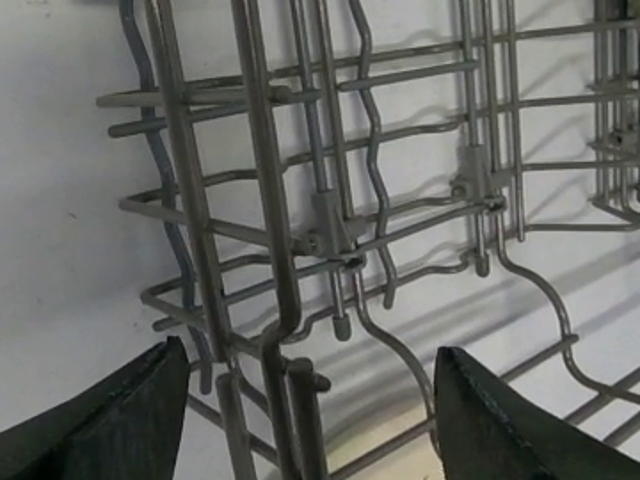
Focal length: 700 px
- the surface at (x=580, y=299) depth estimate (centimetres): 36.8
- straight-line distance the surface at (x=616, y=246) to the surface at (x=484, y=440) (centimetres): 31.6
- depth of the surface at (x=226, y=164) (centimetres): 23.1
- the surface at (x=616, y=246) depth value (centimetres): 37.9
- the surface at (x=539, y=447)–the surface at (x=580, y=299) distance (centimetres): 30.2
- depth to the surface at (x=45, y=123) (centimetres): 19.7
